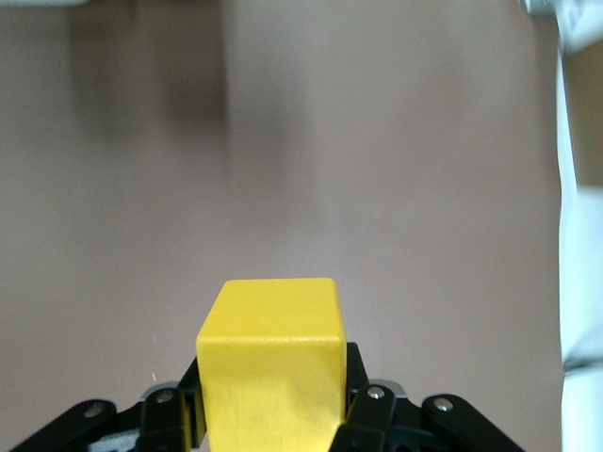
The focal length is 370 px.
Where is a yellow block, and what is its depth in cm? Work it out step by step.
Pixel: (270, 339)
Endpoints: (199, 365), (345, 365)
Size in the image = 345 - 199 = 146 px
Physical size ≈ 4.8 cm
Distance = focal length * physical size / size in the image = 370 * 4.8 / 146 = 12.2 cm
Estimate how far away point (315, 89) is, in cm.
40.0
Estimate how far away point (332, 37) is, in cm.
39.5
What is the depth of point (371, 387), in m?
0.12
